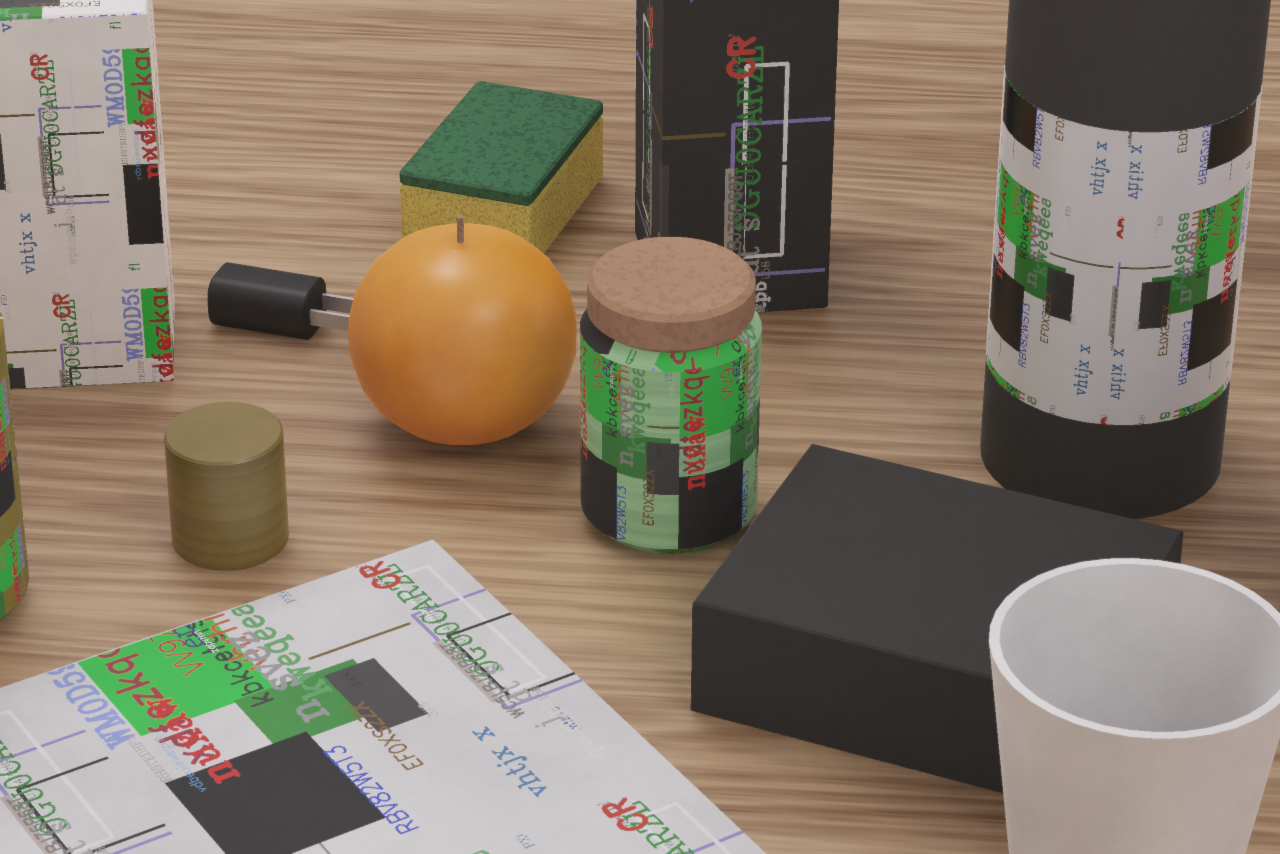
closer to viewer the point at (x=316, y=168) vs the cylinder at (x=226, y=485) ... The cylinder at (x=226, y=485).
the box at (x=885, y=608) depth from viewpoint ... 3.8 ft.
the sponge at (x=506, y=163)/the jar at (x=670, y=394) closer to camera ... The jar.
measured distance the jar at (x=670, y=394) to the sponge at (x=506, y=163) ... 0.8 ft.
depth reading for the point at (x=6, y=436) ... 3.9 ft.
